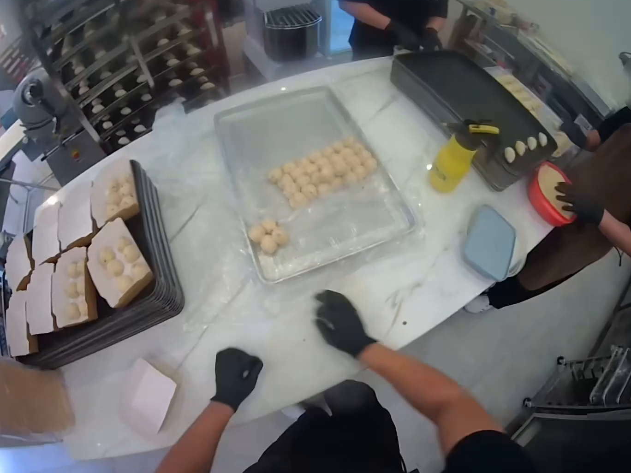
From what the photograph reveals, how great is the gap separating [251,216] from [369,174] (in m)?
0.32

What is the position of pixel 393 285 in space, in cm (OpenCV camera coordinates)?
(17.8, 11.0, 62.3)

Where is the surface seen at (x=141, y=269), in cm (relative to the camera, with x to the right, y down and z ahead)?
(-34.2, 6.4, 47.7)

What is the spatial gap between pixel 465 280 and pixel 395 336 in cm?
22.3

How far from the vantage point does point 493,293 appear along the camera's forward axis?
1.11 metres

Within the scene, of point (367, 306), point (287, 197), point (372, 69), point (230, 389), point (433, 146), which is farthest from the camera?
point (372, 69)

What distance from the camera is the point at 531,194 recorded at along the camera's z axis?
720mm

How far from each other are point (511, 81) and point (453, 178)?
36.88 inches

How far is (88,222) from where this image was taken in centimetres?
50.0

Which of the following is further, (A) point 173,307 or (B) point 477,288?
(B) point 477,288

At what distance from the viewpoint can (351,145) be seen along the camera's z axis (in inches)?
29.37

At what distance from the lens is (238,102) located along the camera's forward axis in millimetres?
821

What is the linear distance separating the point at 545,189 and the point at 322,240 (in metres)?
0.73

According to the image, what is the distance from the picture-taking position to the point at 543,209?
0.68 metres

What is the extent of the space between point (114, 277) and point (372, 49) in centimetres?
136.4

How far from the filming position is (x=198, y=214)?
0.68m

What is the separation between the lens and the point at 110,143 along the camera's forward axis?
87.1cm

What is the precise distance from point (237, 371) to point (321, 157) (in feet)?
1.83

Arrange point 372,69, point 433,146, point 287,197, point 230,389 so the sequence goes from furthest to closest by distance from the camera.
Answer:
point 372,69 > point 433,146 > point 287,197 > point 230,389

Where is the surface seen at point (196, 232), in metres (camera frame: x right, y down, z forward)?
(-0.297, -0.011, 0.661)

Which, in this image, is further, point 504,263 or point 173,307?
point 504,263

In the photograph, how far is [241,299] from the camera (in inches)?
23.20
